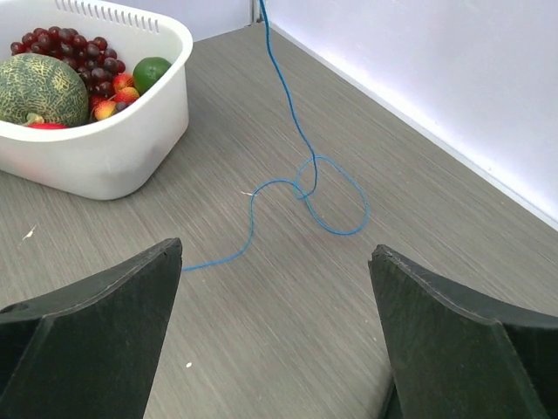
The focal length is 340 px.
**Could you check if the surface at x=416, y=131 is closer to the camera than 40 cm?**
no

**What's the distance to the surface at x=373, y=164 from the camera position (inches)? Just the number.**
21.7

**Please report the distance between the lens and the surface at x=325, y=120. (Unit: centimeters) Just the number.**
61.1

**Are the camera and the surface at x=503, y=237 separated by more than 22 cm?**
yes

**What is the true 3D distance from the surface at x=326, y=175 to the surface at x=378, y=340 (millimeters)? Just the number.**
250

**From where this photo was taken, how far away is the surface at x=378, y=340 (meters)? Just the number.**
0.385

